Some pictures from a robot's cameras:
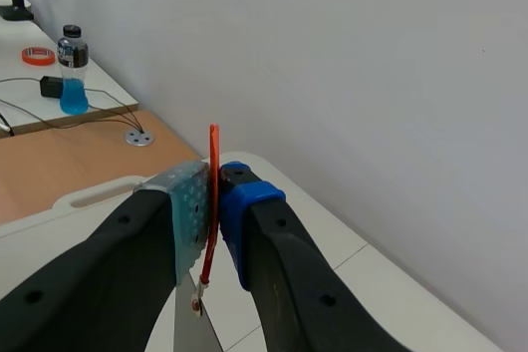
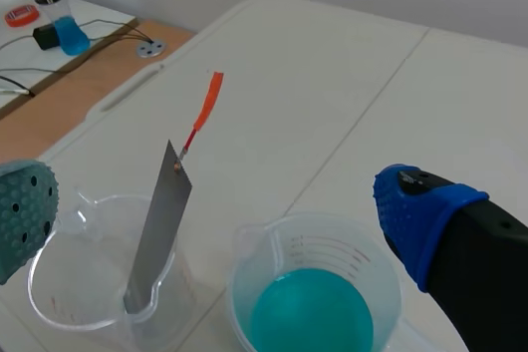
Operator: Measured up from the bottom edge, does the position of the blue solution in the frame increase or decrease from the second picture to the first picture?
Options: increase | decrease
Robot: decrease
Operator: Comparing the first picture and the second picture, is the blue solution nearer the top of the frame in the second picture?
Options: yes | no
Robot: yes
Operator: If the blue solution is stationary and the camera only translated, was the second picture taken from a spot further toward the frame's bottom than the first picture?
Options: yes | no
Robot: yes
